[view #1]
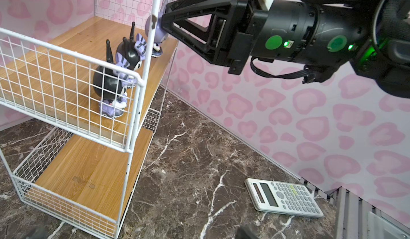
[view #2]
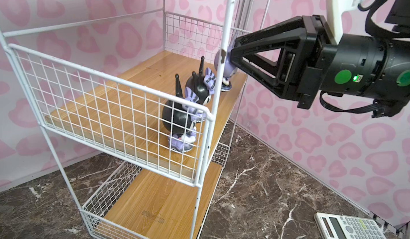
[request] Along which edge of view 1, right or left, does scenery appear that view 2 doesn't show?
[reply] right
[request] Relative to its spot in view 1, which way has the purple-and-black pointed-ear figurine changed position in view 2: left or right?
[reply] right
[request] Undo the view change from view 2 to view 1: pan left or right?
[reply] left
